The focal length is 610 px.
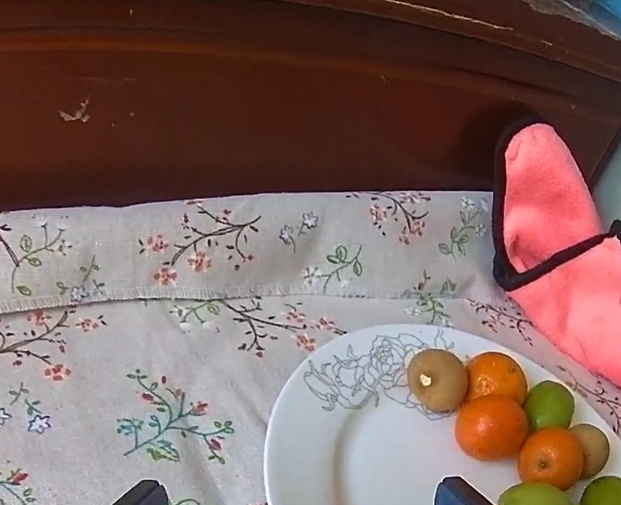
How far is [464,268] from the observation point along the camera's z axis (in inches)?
14.83

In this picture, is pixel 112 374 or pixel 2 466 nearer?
pixel 2 466

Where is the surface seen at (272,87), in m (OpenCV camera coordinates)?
(-0.019, -0.084, 0.301)

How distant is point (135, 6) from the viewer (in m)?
0.248

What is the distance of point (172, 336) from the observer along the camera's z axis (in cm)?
28.3

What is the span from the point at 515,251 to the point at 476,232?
0.029 metres

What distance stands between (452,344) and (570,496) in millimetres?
102

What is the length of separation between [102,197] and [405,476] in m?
0.205

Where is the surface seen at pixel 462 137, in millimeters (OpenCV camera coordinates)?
(94, -73, 369)

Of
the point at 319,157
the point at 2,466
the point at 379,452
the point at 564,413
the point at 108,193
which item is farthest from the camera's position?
the point at 319,157

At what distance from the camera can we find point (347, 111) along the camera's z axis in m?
0.326

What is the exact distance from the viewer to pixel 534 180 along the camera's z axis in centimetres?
36.5

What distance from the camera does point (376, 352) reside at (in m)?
0.294

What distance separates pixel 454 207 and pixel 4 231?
0.261 m

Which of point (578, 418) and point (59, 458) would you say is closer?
point (59, 458)

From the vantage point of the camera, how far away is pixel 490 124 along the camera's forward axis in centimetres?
37.0

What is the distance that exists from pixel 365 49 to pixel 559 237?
18.4 cm

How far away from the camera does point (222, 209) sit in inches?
12.05

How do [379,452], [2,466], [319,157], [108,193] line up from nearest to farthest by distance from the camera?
1. [2,466]
2. [379,452]
3. [108,193]
4. [319,157]

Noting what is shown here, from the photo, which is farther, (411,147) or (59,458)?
(411,147)

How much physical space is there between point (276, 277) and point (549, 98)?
0.701ft

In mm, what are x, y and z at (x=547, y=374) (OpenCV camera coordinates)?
(134, 65, 319)

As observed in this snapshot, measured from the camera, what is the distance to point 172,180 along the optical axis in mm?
316
